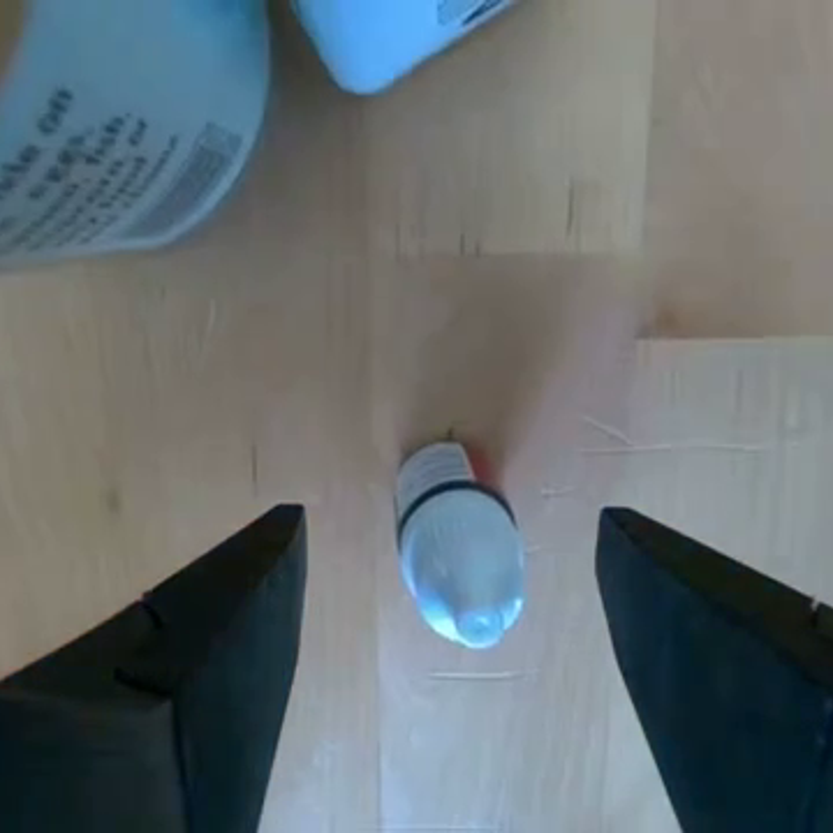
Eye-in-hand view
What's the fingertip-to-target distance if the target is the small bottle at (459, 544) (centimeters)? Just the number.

0.5

